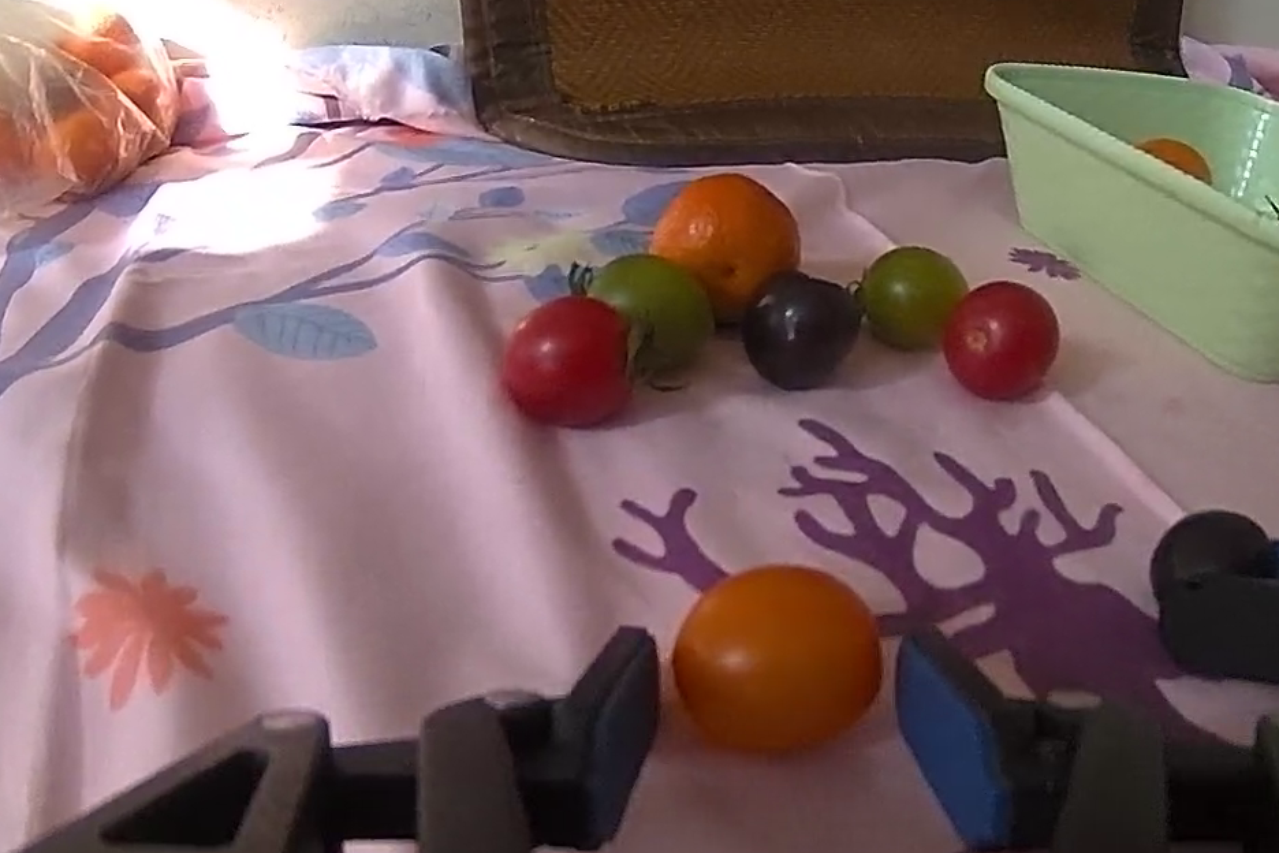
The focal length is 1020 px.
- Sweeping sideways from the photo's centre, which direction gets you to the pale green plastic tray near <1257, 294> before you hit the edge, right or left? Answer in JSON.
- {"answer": "right"}
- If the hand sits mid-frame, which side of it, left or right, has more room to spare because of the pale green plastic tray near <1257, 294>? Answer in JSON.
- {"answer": "left"}
